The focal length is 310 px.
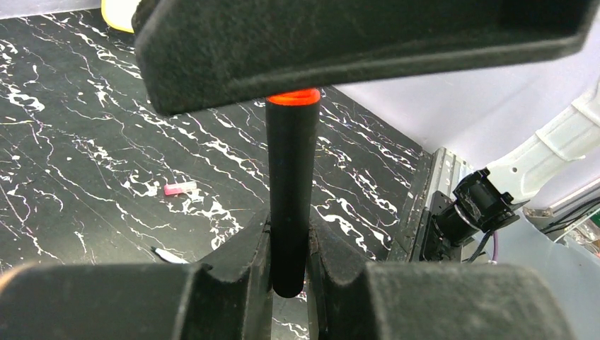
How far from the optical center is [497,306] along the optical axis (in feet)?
0.102

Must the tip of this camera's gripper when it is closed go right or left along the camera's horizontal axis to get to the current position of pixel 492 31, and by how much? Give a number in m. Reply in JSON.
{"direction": "right", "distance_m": 0.038}

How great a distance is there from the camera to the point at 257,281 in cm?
6.8

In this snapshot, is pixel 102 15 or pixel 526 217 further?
pixel 526 217

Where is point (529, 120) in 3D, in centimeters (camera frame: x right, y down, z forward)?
(51.1, -11.3, 65.6)

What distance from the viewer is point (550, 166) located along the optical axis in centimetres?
39.2

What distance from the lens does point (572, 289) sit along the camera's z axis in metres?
0.604

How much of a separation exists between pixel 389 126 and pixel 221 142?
0.442 metres

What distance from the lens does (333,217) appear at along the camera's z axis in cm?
47.7

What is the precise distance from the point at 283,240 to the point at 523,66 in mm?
721

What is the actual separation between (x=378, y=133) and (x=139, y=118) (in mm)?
492

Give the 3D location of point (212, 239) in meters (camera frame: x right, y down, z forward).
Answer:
(-0.100, 0.081, 0.374)

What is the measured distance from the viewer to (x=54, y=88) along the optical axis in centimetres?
42.6

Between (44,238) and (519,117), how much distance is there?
2.770 feet

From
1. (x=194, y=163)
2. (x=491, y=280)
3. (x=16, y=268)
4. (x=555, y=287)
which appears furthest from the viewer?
(x=555, y=287)

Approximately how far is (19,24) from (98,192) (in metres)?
0.354

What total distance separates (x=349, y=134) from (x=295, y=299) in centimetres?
38.7

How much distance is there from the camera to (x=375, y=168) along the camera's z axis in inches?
23.99

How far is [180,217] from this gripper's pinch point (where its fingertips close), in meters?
0.268

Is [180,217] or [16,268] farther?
[180,217]

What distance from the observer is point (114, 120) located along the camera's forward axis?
1.415ft

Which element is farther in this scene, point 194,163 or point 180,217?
point 194,163

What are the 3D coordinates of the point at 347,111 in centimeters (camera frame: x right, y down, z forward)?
(12.4, -14.3, 71.4)

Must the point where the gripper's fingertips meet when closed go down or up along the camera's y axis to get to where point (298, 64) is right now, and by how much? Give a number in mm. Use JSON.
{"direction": "up", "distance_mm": 36}

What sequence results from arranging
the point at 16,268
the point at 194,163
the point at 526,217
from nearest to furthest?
the point at 16,268 < the point at 194,163 < the point at 526,217

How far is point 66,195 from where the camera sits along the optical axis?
337 mm

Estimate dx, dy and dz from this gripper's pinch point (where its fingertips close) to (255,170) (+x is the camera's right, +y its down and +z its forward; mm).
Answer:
(-59, -22, 327)
